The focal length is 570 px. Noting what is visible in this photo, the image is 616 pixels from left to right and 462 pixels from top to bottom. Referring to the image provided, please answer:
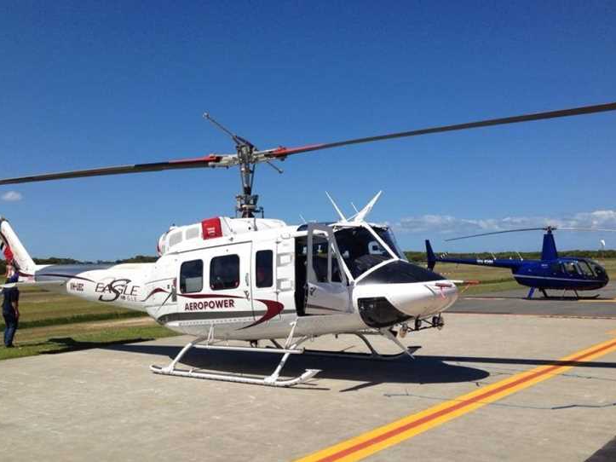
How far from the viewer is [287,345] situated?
9.78 m

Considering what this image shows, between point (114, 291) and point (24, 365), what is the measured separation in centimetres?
237

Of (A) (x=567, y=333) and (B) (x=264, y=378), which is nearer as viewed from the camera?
(B) (x=264, y=378)

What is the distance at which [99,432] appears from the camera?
698 cm

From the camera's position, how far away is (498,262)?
95.8 feet

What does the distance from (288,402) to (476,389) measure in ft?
9.47

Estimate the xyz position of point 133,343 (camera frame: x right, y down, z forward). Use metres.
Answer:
(-4.69, 3.03, 15.40)

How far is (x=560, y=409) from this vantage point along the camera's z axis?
741 cm

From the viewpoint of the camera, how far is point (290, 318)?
32.4ft

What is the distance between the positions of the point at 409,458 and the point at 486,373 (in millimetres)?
4754

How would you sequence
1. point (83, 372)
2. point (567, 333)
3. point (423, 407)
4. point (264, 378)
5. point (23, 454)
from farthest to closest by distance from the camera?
point (567, 333), point (83, 372), point (264, 378), point (423, 407), point (23, 454)

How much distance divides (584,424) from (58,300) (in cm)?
4698

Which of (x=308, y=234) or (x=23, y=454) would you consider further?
(x=308, y=234)

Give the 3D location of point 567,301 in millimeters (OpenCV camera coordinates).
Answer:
(11968, 3251, 26123)

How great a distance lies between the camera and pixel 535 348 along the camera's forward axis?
12.8m

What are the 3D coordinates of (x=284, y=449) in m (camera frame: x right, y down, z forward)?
(-0.24, 2.32, 6.06)

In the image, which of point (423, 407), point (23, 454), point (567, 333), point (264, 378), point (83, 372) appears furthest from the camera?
point (567, 333)

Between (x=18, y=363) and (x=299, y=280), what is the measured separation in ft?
22.8

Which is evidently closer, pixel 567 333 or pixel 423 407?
pixel 423 407

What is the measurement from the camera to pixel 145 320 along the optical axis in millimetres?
26615

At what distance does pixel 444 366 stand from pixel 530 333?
5.49 m

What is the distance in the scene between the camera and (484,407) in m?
7.55

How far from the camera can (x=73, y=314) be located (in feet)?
99.9
